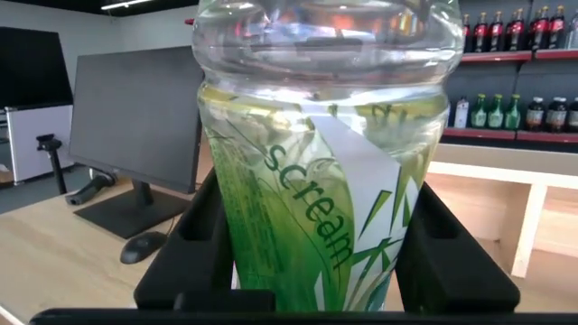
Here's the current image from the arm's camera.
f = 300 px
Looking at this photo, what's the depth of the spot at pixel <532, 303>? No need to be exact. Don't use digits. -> fifteen inches
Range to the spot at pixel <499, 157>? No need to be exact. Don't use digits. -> nineteen inches
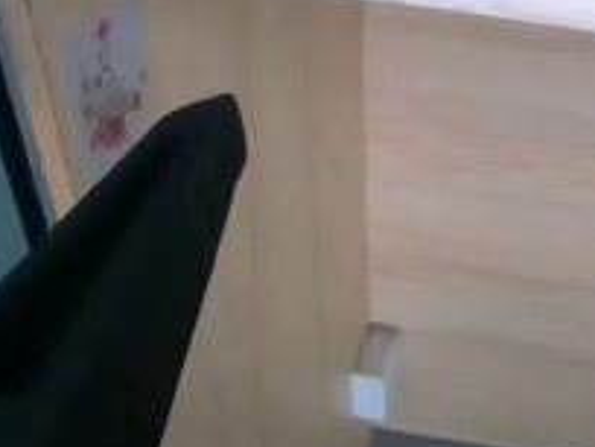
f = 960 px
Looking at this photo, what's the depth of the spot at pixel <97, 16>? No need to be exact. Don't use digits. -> twenty inches
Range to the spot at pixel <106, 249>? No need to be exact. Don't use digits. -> four inches
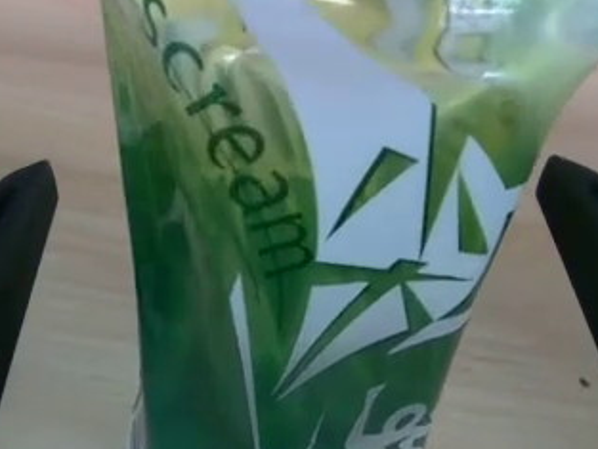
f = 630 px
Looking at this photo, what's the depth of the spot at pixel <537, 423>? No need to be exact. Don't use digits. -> seven inches
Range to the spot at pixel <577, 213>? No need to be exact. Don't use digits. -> four inches
